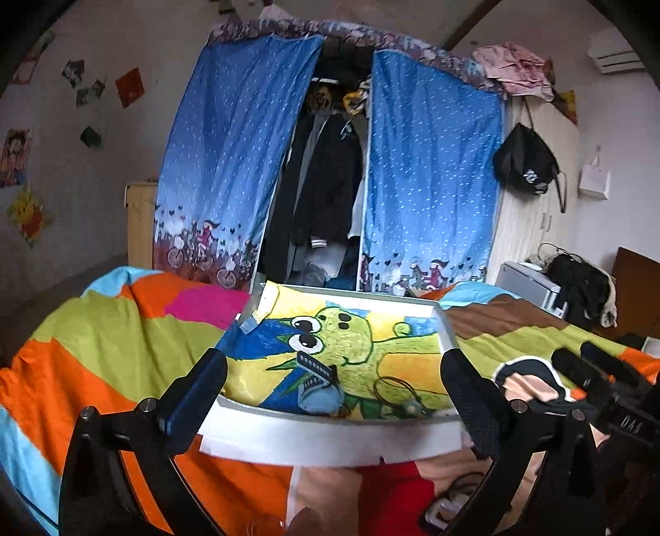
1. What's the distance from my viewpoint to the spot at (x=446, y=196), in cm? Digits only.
99.8
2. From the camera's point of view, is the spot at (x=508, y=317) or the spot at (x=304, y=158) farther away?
spot at (x=304, y=158)
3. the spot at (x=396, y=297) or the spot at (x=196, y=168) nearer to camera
spot at (x=396, y=297)
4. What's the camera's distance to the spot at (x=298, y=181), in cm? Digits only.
99.6
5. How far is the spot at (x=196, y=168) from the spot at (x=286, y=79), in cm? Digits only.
56.7
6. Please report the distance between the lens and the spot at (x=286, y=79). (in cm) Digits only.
81.8
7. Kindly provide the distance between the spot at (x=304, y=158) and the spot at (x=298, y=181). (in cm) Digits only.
10.3
